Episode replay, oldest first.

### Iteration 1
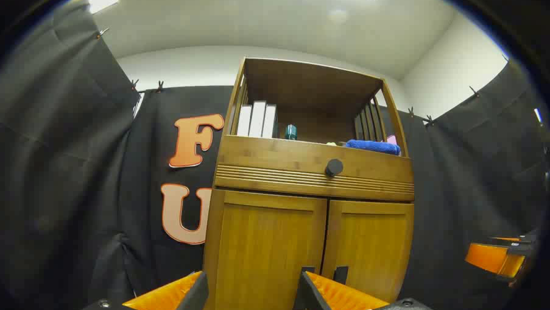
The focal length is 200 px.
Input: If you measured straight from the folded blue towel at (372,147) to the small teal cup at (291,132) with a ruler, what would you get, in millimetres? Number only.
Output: 335
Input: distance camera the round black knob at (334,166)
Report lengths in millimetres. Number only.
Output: 433
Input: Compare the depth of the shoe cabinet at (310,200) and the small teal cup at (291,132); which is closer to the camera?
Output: shoe cabinet

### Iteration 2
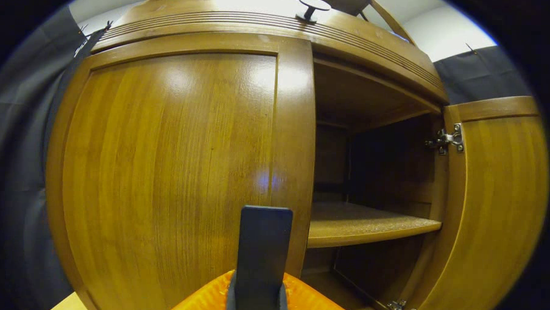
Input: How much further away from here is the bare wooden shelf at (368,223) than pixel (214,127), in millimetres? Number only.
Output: 102

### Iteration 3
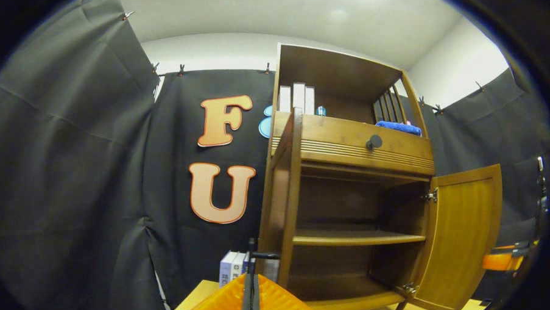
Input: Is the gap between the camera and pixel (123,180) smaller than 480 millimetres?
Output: no
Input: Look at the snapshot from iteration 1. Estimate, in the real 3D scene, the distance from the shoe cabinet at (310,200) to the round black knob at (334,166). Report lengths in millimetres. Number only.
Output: 104
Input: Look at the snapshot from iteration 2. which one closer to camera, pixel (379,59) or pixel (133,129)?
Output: pixel (133,129)
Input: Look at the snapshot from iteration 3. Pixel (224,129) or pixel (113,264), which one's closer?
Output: pixel (113,264)
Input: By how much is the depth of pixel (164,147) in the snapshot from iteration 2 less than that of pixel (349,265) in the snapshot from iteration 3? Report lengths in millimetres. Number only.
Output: 593
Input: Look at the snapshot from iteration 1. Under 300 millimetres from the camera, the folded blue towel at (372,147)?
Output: no
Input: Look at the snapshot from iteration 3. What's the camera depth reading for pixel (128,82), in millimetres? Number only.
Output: 666
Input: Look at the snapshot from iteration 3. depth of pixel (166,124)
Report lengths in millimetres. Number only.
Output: 912
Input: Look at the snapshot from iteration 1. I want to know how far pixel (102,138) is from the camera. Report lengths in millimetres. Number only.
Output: 646
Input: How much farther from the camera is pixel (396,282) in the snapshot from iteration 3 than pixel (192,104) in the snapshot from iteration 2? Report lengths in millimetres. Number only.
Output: 341
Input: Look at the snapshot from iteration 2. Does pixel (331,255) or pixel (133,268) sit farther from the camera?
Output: pixel (331,255)
